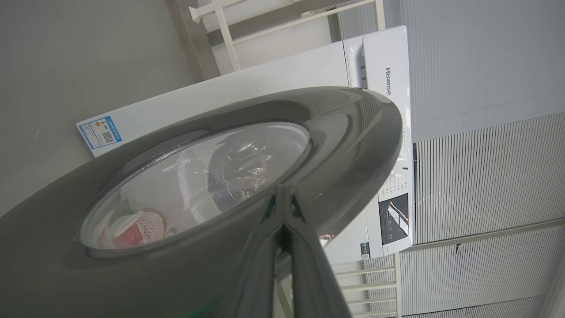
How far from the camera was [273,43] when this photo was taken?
109.9cm

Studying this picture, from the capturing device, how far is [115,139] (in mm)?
488

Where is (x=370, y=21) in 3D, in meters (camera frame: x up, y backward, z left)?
(0.718, -0.996, -0.416)

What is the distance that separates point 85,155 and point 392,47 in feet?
2.361

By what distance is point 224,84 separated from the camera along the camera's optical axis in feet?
1.459

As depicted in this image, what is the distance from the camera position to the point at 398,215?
60.8 cm

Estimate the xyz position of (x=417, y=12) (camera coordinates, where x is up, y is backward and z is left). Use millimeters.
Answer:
(786, -1006, -657)

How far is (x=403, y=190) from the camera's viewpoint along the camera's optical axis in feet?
1.848

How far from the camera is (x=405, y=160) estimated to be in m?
0.509

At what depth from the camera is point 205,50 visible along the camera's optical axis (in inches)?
42.04

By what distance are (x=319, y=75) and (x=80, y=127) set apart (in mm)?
553

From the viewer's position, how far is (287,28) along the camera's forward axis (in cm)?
106.9

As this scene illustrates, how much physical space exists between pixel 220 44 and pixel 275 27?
0.302 m

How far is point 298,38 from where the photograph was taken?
1.087m

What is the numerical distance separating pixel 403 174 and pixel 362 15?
88.6cm

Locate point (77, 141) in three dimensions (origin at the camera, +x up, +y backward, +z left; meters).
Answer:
(0.074, -0.484, 0.482)
